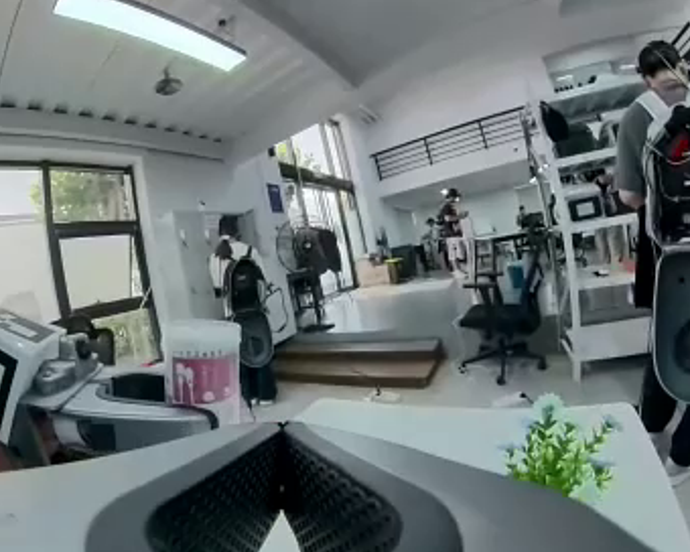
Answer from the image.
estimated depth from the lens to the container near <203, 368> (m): 0.2
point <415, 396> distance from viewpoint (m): 2.2
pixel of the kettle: no kettle visible
